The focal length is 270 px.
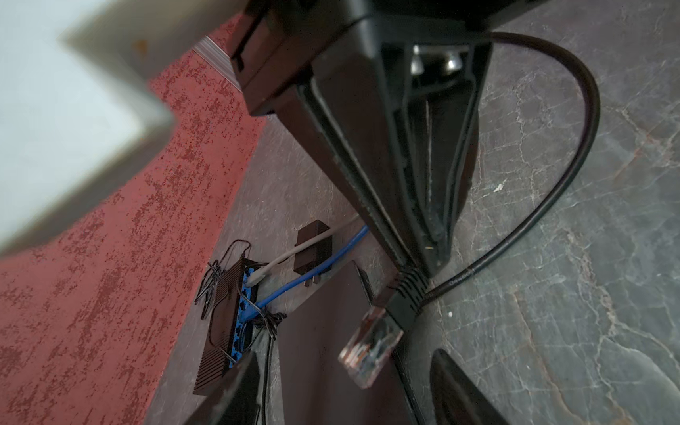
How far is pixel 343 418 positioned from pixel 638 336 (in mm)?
164

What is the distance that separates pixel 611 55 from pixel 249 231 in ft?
1.552

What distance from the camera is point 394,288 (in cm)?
9.8

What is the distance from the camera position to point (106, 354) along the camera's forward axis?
1.393ft

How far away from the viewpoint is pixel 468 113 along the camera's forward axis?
9.6cm

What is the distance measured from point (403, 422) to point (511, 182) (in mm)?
167

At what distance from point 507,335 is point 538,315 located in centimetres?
2.0

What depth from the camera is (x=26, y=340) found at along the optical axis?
37.0cm

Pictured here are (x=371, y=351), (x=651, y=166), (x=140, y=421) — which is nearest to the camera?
(x=371, y=351)

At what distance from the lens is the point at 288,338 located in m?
0.246

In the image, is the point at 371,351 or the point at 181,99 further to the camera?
the point at 181,99

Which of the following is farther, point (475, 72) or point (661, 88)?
point (661, 88)

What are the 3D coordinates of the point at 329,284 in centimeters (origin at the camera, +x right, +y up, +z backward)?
(-0.9, -6.1, -24.3)

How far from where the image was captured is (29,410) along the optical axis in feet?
1.185

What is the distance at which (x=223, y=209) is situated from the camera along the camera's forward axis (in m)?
0.611

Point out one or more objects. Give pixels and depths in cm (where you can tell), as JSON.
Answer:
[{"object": "pale grey cable", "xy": [295, 248]}, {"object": "ribbed black boot", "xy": [409, 289], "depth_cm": 9.8}, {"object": "grey marbled desk", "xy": [624, 286], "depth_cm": 13.4}, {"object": "clear plastic network plug", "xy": [372, 347]}, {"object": "blue port strip", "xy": [242, 310], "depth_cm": 33.8}, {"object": "blue cable", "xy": [309, 275]}]

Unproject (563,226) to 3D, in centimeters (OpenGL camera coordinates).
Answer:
(13.8, -0.8, -16.3)

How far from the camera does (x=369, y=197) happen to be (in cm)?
9.5
